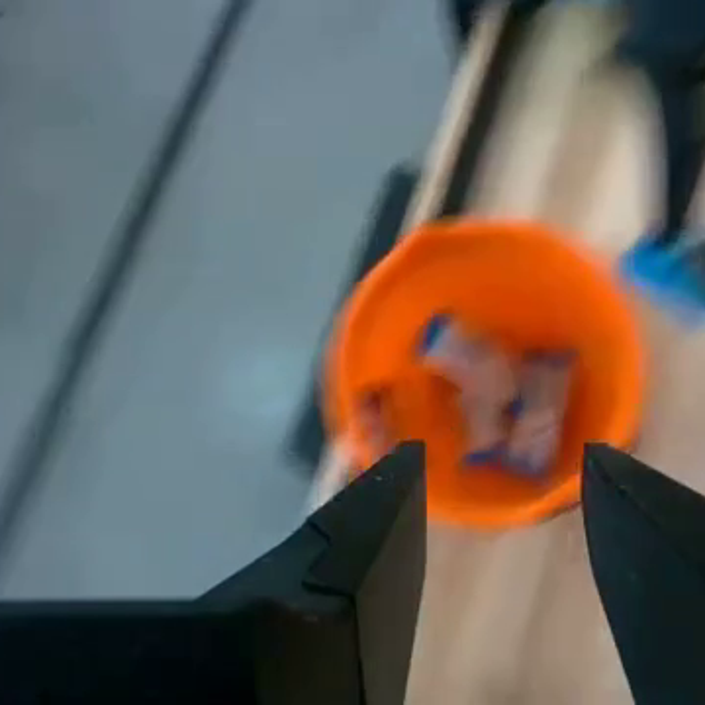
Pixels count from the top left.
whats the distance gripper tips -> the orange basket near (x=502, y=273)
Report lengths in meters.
About 0.289 m.
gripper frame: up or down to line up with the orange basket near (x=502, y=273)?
Down.
